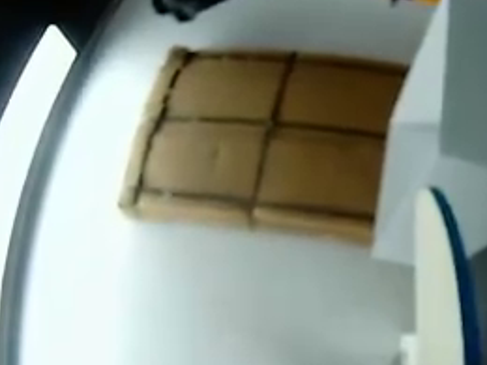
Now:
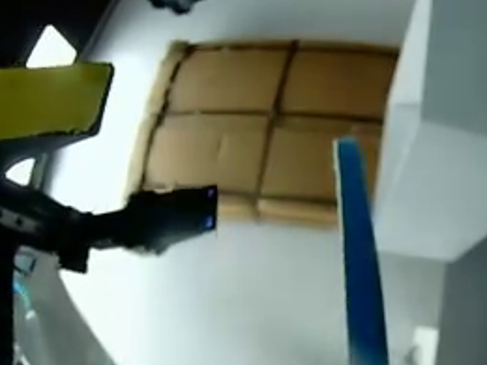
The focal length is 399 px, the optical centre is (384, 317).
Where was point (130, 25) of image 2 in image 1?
[130, 29]
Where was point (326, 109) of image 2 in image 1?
[323, 122]
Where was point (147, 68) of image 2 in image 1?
[146, 73]
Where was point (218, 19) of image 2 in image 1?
[218, 27]
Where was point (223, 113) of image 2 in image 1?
[222, 121]
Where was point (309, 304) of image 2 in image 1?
[301, 310]
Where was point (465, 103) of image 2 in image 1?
[475, 138]
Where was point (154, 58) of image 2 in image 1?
[154, 64]
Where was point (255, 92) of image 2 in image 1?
[253, 102]
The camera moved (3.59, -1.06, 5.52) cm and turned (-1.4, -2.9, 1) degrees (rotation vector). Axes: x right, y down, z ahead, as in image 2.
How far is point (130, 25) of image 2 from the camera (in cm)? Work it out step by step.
In image 1: (130, 29)
Lens distortion: too large to triangulate
Depth ≈ 137.1 cm
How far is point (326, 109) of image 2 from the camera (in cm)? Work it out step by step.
In image 1: (323, 122)
Lens distortion: too large to triangulate
Depth ≈ 134.3 cm
